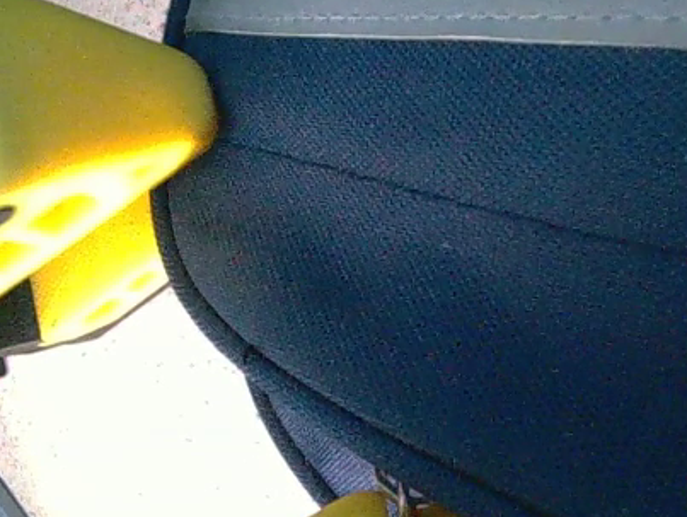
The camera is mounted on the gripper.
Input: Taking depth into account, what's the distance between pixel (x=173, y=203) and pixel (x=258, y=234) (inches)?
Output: about 1.0 inches
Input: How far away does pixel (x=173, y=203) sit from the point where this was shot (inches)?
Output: about 4.9 inches
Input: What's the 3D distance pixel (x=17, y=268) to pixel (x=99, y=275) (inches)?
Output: about 1.6 inches
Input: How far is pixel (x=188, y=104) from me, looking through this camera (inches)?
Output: about 4.4 inches
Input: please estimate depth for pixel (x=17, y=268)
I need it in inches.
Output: about 4.2 inches
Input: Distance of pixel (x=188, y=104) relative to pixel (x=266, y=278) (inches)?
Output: about 1.2 inches
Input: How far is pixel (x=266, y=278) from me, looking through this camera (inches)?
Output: about 4.1 inches
